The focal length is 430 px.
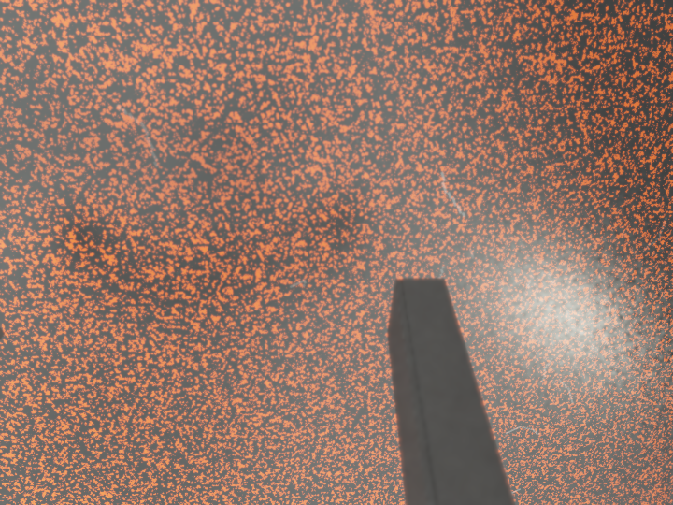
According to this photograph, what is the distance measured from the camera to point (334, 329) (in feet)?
0.45

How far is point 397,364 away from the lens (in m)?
0.08

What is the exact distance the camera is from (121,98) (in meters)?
0.11

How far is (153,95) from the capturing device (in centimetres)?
11.0

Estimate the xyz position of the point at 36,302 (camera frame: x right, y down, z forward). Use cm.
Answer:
(-8.6, 1.4, 12.2)

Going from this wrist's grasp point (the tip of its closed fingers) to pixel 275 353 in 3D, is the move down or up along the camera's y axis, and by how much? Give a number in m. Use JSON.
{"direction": "down", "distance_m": 0.021}

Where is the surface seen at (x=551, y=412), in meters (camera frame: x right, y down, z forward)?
(0.083, 0.062, 0.163)

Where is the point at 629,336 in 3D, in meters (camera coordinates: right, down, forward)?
(0.108, 0.031, 0.157)

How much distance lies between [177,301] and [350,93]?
0.258 ft

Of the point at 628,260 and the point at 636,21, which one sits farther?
the point at 628,260

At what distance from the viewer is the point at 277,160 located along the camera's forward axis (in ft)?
0.39

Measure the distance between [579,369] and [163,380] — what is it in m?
0.15

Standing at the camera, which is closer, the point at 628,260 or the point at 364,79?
the point at 364,79

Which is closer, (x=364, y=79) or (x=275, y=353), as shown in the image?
(x=364, y=79)

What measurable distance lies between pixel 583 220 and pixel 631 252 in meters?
0.02

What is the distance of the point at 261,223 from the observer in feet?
0.41

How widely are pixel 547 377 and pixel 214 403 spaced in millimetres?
120

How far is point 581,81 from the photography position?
12.5cm

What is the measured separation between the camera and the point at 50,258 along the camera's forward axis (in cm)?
11.9

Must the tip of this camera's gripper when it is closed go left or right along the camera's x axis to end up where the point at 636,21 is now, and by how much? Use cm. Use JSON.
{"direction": "right", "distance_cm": 11.8}

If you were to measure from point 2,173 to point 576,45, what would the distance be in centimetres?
16.0

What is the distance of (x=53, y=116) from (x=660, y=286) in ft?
0.65

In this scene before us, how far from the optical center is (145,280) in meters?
0.12

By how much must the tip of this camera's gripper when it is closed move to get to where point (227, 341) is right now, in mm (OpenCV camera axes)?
(-2, 16, 43)

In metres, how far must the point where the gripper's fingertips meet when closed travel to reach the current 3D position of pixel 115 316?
0.05
